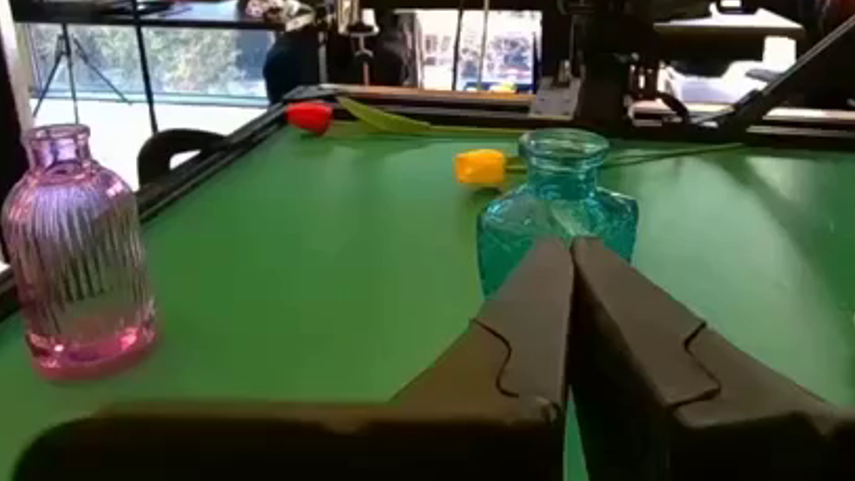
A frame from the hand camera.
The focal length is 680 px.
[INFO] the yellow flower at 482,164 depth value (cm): 61
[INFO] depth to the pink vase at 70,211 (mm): 342
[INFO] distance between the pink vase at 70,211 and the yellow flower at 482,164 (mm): 332
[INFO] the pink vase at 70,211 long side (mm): 132
